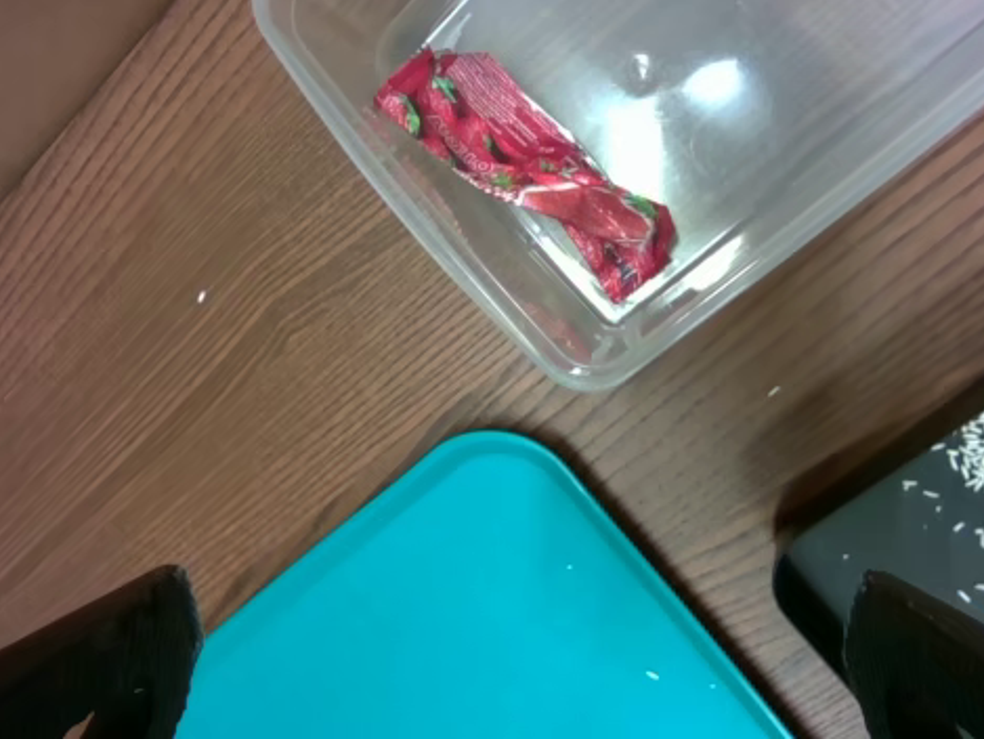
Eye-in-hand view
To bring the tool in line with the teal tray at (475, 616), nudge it left.
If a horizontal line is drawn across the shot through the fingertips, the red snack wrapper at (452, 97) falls above it.
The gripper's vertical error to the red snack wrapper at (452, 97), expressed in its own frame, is 5.3 cm up.
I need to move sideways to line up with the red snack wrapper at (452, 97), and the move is 2.8 cm left.
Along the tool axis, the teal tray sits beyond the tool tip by 19.5 cm.
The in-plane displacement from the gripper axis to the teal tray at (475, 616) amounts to 2.4 cm left and 19.8 cm down.
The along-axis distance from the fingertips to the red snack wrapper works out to 22.0 cm.
